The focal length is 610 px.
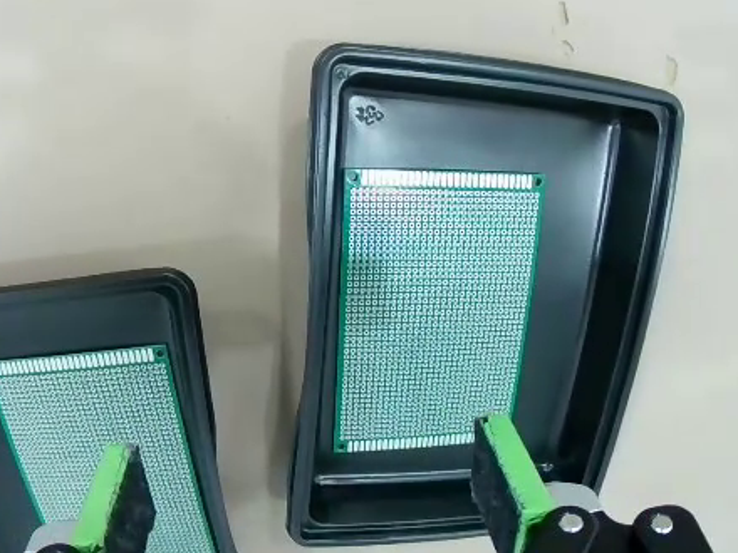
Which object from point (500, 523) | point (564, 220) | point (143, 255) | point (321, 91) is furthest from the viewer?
point (564, 220)

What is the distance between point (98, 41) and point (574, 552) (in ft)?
0.67

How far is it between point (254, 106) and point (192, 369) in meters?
0.09

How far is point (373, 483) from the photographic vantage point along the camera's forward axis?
0.839ft

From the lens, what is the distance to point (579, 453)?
25.7 cm

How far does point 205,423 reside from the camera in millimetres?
202

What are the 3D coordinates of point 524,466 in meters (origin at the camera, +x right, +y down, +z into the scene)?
(0.032, 0.039, 0.117)

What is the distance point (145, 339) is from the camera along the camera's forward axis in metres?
0.22

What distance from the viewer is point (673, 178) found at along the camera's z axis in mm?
212

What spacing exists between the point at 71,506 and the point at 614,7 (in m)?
0.31

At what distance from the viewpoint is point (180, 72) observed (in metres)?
0.19

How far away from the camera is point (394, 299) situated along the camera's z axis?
23.4cm

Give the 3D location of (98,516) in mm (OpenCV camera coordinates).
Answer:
(-53, 49, 107)

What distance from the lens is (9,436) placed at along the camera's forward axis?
21.9cm

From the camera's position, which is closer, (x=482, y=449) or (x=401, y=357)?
(x=482, y=449)

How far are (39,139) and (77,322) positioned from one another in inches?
2.76

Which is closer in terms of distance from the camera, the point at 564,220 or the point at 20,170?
the point at 20,170

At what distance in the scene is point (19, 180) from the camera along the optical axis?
0.631ft

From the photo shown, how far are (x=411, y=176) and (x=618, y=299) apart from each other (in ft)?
0.33

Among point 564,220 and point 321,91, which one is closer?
point 321,91

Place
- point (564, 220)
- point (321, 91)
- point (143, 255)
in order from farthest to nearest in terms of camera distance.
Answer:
point (564, 220)
point (143, 255)
point (321, 91)

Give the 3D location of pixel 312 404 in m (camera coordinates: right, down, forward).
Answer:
(-0.020, 0.047, 0.220)

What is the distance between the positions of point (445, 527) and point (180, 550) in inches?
4.74
